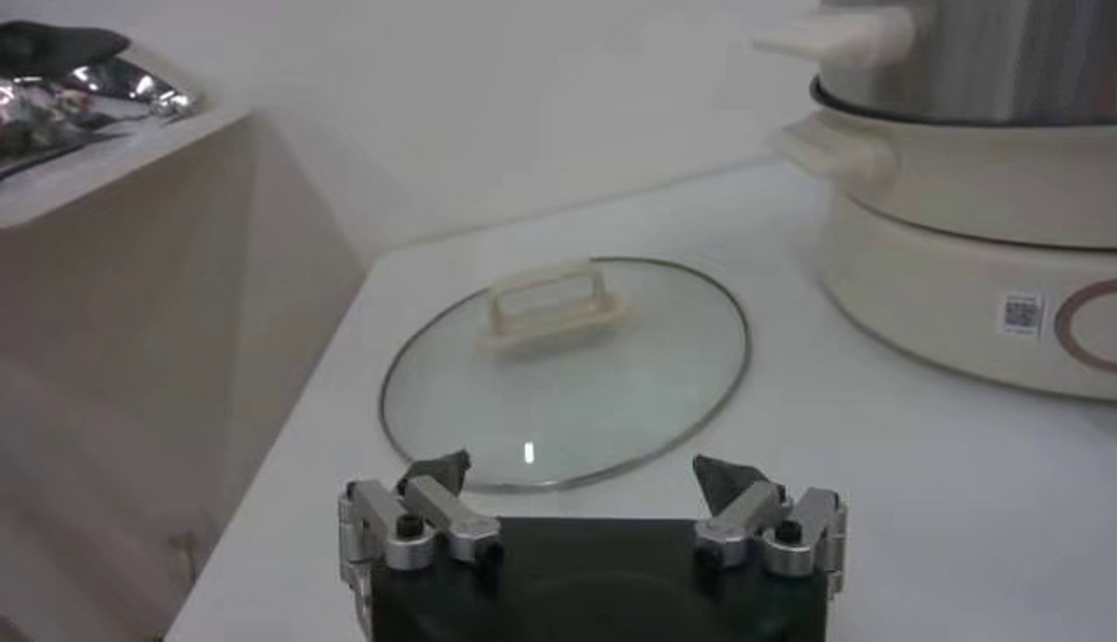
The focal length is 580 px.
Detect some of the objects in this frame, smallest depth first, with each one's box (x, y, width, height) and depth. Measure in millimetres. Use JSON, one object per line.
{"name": "stainless steel steamer pot", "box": [756, 0, 361, 127], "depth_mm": 235}
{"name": "cream electric cooker", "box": [756, 0, 361, 400], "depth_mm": 262}
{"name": "glass pot lid", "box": [379, 258, 371, 234], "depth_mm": 419}

